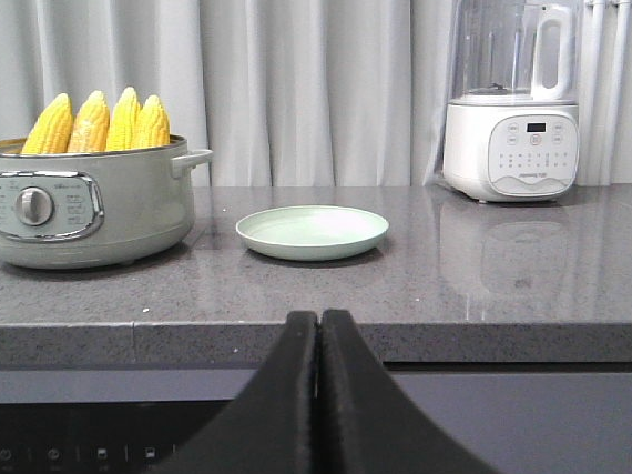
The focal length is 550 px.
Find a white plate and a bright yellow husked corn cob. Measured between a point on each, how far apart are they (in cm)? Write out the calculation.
White plate: pixel (304, 231), depth ≈ 74.5 cm
Bright yellow husked corn cob: pixel (48, 137), depth ≈ 67.7 cm
Difference across the image ≈ 33.1 cm
Depth difference = 74.5 - 67.7 = 6.8 cm
Distance = √(difference across the image² + depth difference²) = √(33.1² + 6.8²) = 33.8 cm
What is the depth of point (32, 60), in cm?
105.7
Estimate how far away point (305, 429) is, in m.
0.073
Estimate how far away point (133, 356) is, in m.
0.487
